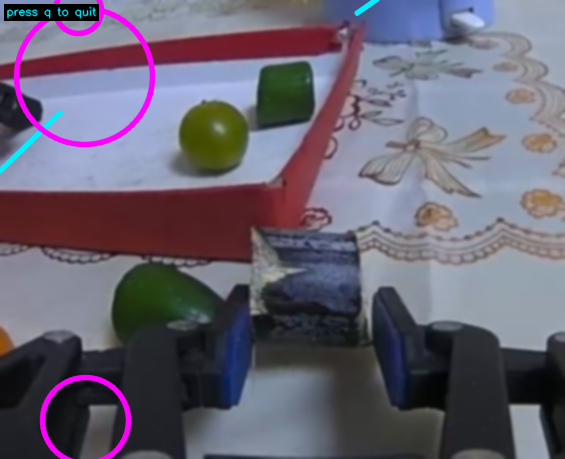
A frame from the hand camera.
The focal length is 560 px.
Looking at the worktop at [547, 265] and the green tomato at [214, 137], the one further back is the green tomato.
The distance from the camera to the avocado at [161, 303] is 158 mm.
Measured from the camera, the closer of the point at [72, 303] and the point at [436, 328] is the point at [436, 328].
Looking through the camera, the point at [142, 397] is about 75 mm away.
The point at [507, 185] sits 238 mm from the camera.
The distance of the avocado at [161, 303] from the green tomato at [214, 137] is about 126 mm.
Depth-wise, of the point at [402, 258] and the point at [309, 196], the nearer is the point at [402, 258].
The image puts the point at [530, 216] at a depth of 217 mm.
